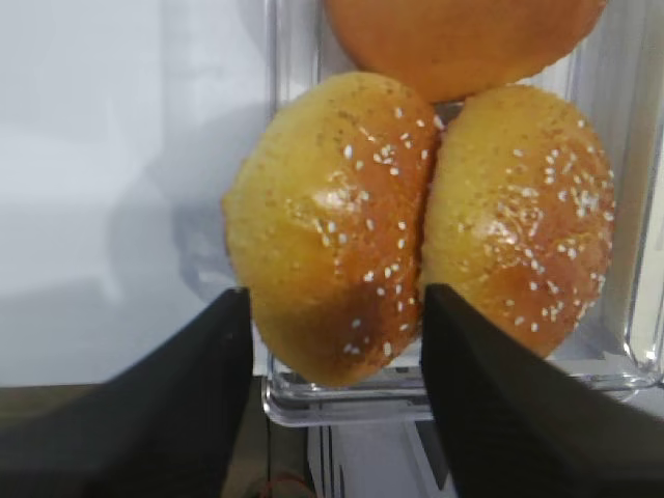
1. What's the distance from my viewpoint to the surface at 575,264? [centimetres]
14.8 centimetres
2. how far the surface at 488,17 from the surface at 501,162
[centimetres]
5.2 centimetres
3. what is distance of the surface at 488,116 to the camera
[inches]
5.7 inches
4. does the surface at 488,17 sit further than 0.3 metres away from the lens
no
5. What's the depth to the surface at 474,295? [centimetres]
13.6 centimetres
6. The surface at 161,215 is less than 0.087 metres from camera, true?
no
